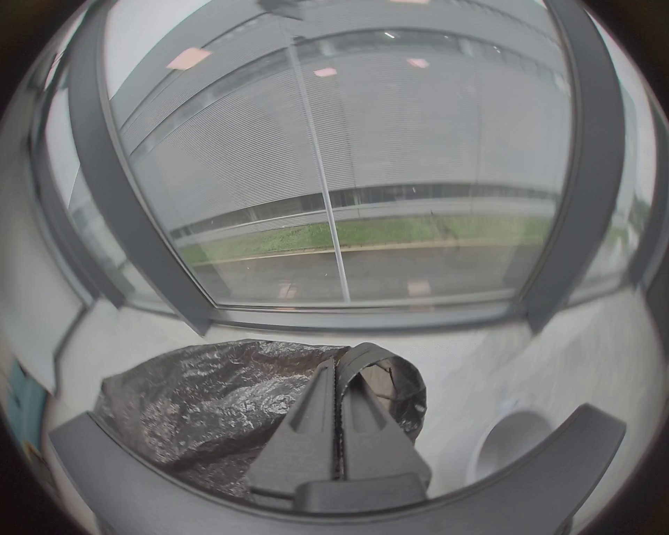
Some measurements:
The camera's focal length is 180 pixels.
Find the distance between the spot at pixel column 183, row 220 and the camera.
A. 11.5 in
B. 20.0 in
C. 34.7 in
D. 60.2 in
B

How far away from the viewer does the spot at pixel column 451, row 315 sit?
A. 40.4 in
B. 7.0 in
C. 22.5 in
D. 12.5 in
C

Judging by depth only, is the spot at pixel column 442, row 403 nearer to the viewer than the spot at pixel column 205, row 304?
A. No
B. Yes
B

